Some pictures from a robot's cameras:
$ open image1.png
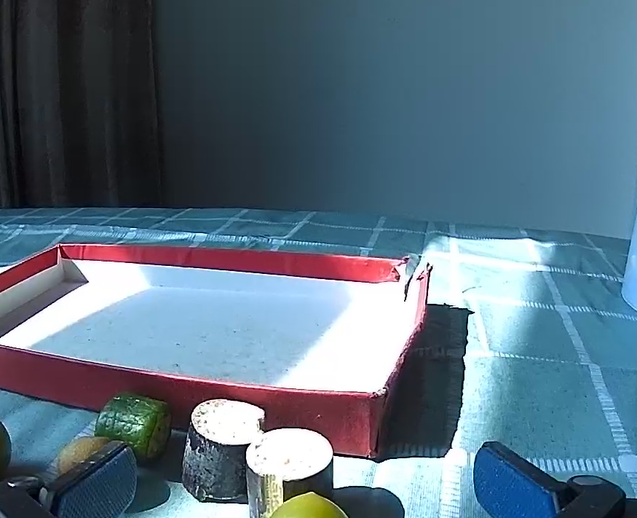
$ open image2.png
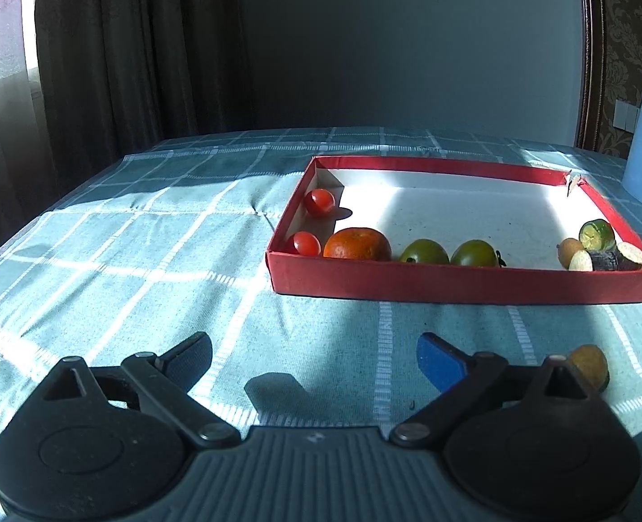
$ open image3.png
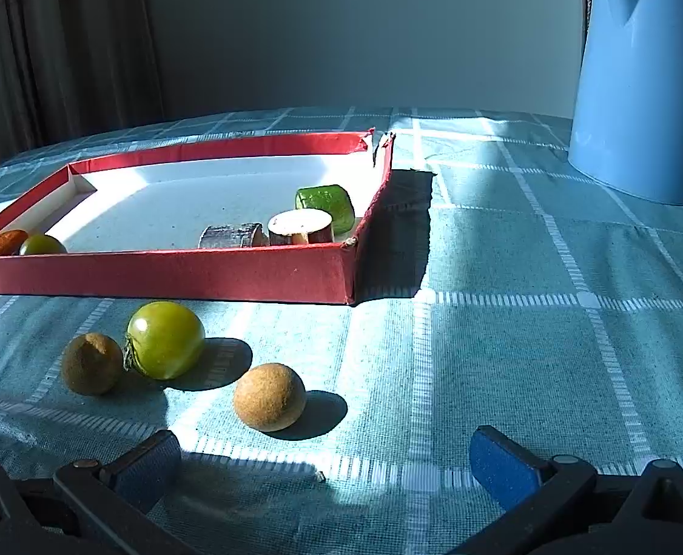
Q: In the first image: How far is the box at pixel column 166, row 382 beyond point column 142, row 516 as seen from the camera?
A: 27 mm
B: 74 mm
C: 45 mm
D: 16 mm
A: C: 45 mm
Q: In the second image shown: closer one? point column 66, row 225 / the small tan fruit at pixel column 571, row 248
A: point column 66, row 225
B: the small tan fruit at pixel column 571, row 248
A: B: the small tan fruit at pixel column 571, row 248
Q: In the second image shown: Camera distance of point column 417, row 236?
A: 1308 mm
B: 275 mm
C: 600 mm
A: B: 275 mm
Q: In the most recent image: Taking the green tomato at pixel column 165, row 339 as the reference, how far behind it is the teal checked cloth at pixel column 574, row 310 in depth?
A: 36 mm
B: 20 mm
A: A: 36 mm
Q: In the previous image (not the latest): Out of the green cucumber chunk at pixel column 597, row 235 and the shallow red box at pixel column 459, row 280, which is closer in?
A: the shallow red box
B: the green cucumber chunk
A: A: the shallow red box
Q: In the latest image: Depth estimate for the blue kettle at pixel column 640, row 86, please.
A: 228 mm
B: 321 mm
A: B: 321 mm
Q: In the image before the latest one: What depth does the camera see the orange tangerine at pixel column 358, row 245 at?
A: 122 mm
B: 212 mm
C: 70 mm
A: B: 212 mm
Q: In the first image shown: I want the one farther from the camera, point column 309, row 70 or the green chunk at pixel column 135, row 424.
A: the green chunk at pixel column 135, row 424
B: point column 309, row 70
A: B: point column 309, row 70
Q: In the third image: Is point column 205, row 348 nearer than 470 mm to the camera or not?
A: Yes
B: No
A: A: Yes
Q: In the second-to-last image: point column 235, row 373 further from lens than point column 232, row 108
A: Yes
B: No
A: B: No
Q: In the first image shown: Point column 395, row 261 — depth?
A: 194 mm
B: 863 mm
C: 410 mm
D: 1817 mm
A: C: 410 mm
